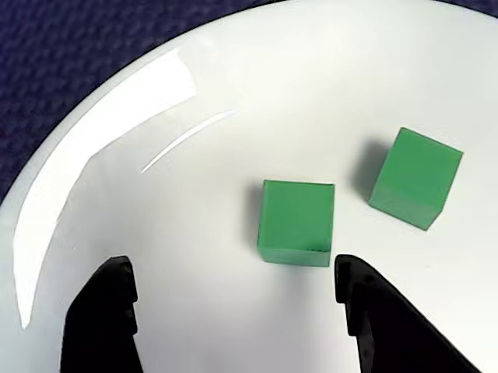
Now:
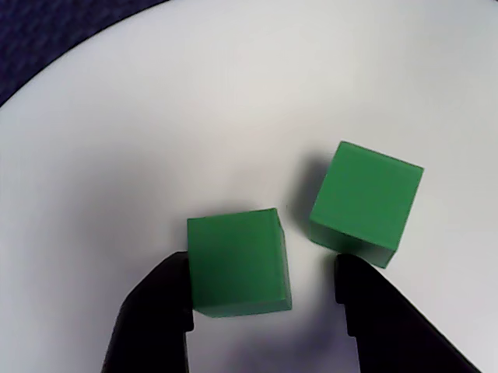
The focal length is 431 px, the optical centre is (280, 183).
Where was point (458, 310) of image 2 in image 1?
[478, 270]
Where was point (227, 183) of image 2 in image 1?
[301, 155]
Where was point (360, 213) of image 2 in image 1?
[414, 181]
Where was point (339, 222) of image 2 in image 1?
[398, 187]
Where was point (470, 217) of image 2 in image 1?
[488, 199]
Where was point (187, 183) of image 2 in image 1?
[267, 153]
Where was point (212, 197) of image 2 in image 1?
[288, 166]
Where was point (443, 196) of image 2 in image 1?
[469, 181]
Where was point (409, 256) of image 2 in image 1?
[442, 225]
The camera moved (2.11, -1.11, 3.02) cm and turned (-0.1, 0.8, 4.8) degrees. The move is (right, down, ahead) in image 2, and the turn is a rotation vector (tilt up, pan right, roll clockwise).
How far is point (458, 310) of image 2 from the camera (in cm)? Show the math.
Same point in image 1: (478, 270)
Lens distortion: too large to triangulate
Depth: about 10.8 cm
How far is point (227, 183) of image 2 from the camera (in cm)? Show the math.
Same point in image 1: (301, 155)
Lens distortion: small
Without the rotation = (301, 155) rotated by (0.1, -0.8, -4.8) degrees = (293, 153)
Shift in x = 293 - 227 = 66 px
Pixels from centre = 293 - 280 = 13 px
Depth = (focal length * move right - pixels from centre * move ahead) / shift = (431 * 2.11 - 13 * 3.02) / 66 = (909.41 - 39.26) / 66 = 870.15 / 66 = 13.2 cm
